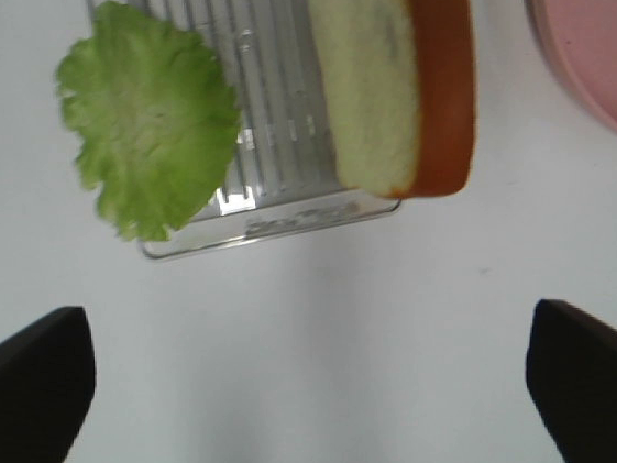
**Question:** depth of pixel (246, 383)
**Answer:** Its depth is about 34.1 cm.

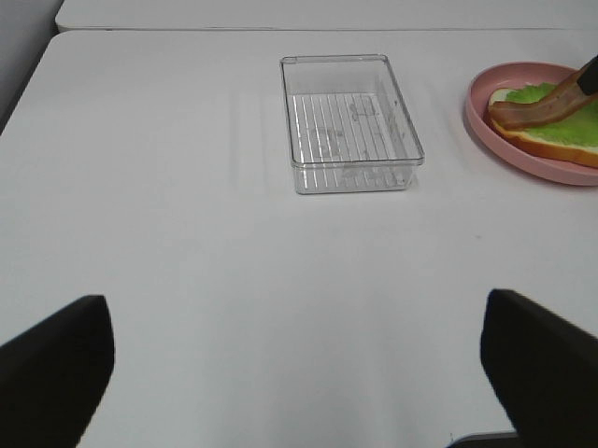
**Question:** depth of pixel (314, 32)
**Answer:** Its depth is about 69.3 cm.

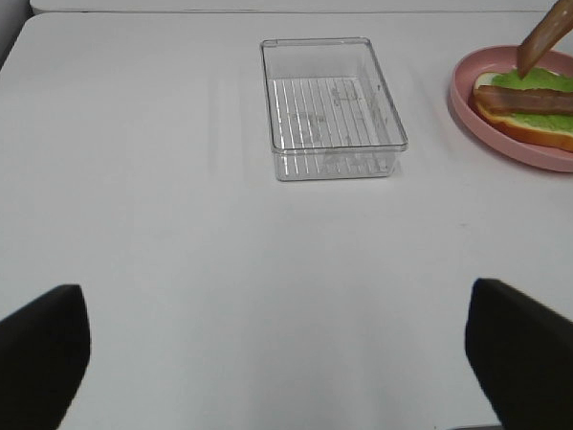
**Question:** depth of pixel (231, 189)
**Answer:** Its depth is about 47.0 cm.

